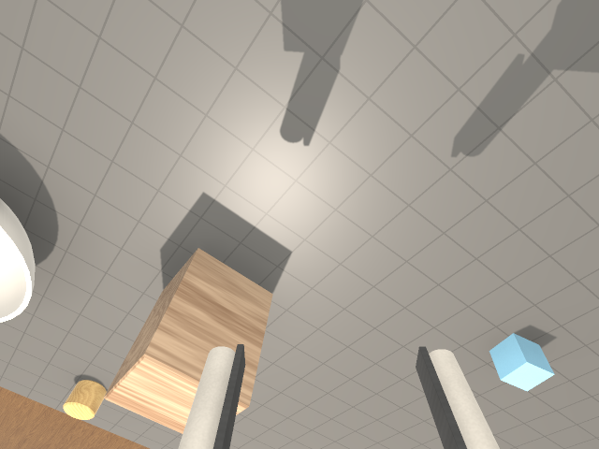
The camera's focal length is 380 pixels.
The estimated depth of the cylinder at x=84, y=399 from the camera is 12 inches.
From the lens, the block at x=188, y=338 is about 7 inches away.
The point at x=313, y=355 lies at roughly 11 inches from the camera.
